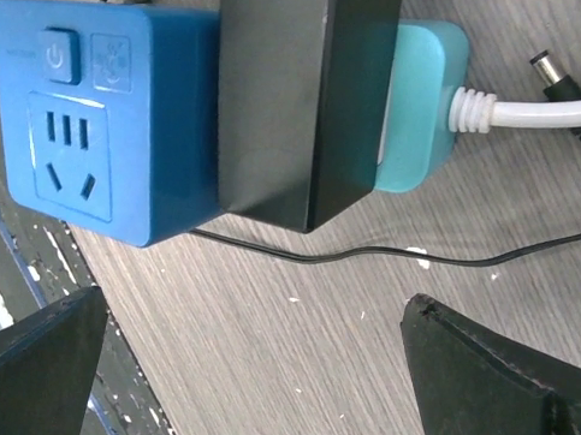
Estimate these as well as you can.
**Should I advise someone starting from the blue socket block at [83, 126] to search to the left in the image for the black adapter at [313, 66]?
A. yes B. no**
B

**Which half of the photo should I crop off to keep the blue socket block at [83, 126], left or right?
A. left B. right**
B

